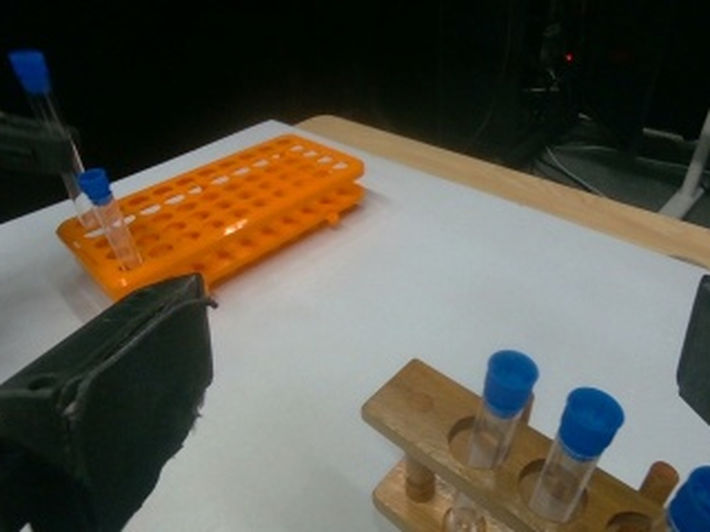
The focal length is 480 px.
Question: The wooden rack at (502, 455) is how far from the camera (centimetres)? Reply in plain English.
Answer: 16.8 cm from the camera.

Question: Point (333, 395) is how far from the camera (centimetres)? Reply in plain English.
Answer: 30.6 cm from the camera.

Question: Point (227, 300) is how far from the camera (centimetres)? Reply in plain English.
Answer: 39.2 cm from the camera.

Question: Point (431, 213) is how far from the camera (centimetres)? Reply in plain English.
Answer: 46.5 cm from the camera.

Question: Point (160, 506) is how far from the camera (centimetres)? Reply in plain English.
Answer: 26.2 cm from the camera.

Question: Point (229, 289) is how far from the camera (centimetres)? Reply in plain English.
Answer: 40.2 cm from the camera.

